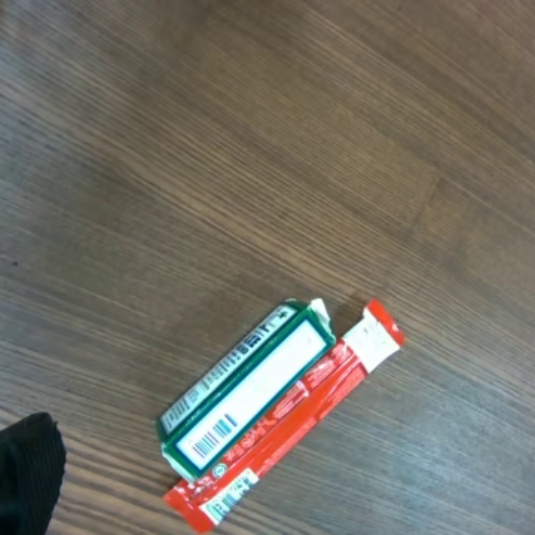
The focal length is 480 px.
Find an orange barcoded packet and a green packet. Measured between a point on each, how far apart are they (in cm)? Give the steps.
Orange barcoded packet: pixel (205, 498), depth ≈ 24.7 cm
Green packet: pixel (208, 418), depth ≈ 21.9 cm
Gap across the image ≈ 5.0 cm
Depth gap = 24.7 − 21.9 = 2.8 cm
Total distance = √(gap across the image² + depth gap²) = √(5.0² + 2.8²) = 5.7 cm
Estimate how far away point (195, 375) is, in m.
0.252
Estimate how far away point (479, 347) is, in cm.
31.5
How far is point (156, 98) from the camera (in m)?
0.243
